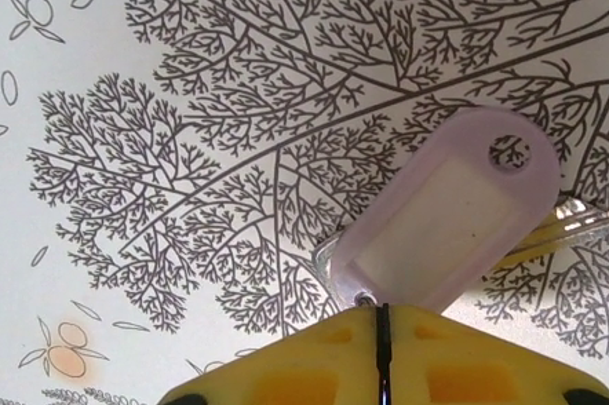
**Could you tell me the width of the pale lilac tag, in metres?**
Approximately 0.023 meters.

**Estimate the distance that separates the pale lilac tag at (447, 216) and the silvery key at (571, 222). I need it in metres.**
Approximately 0.020 meters.

**Estimate the camera's range to the pale lilac tag. I need it in metres.**
Approximately 0.091 meters.

